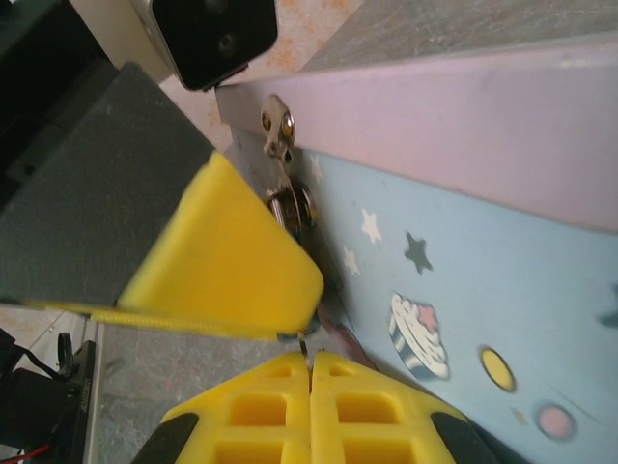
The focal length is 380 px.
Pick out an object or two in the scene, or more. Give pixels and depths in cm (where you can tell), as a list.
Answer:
- key (303, 345)
- pale blue cartoon-printed tin (463, 290): 5.0 cm
- padlock (293, 205): 9.8 cm
- hasp (277, 127): 9.2 cm

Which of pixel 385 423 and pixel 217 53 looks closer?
pixel 385 423

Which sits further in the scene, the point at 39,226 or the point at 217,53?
the point at 217,53

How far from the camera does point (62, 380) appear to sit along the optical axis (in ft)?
1.346

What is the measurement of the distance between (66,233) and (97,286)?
12 millimetres

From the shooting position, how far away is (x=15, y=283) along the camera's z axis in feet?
0.216

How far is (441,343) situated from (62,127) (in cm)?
8.8

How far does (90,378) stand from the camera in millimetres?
402

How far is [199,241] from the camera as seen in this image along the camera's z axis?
0.234ft

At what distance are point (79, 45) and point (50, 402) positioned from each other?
1.298 feet

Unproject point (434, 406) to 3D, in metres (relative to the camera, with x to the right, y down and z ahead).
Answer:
(0.021, 0.031, 0.066)

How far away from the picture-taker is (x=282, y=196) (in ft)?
0.330

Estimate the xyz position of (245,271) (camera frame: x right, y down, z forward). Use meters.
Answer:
(-0.014, 0.009, 0.077)

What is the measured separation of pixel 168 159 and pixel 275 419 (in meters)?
0.055

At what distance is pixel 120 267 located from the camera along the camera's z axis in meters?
0.068

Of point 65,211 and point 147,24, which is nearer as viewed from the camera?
point 65,211

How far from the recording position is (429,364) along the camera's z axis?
65mm

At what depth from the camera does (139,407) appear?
1.034 feet
